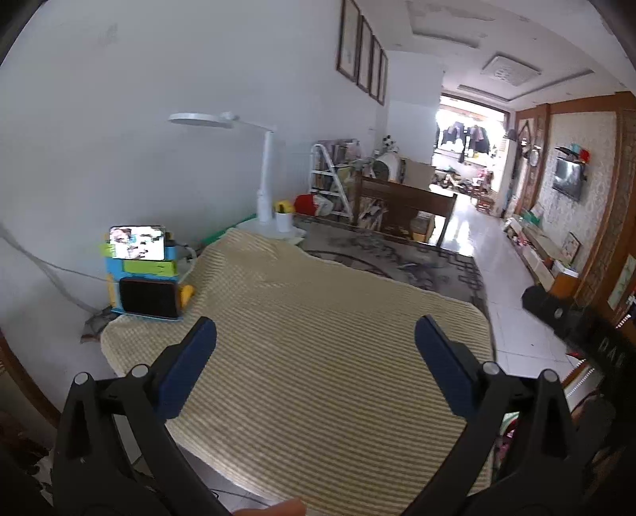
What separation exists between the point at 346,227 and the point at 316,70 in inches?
36.94

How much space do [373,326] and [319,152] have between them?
1.08 m

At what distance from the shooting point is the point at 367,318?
0.53 meters

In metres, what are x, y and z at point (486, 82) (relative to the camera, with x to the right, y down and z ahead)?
(2.882, -2.823, 2.643)

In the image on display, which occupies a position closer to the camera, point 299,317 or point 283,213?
point 299,317

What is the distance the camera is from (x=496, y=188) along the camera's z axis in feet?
13.02

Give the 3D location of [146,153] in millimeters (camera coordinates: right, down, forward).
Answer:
(-432, -243, 477)

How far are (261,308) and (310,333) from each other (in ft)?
0.42

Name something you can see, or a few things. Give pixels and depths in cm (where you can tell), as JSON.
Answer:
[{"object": "cream striped cloth", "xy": [318, 317], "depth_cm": 51.9}, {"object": "coloured stand", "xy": [138, 270], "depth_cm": 42.6}, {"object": "bin", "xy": [506, 432]}, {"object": "cup", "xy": [283, 216], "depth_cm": 77.7}, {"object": "white desk lamp", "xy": [264, 187], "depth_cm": 81.6}]

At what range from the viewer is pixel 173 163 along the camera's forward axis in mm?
570

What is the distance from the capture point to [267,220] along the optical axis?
0.84 meters

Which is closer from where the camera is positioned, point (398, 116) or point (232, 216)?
point (232, 216)

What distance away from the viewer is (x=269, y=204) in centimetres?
83.5

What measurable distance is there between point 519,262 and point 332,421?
3376mm

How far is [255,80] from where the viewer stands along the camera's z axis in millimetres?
749

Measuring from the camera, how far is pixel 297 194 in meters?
1.34

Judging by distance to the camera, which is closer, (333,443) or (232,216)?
(333,443)

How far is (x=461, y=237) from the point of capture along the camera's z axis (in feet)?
9.54
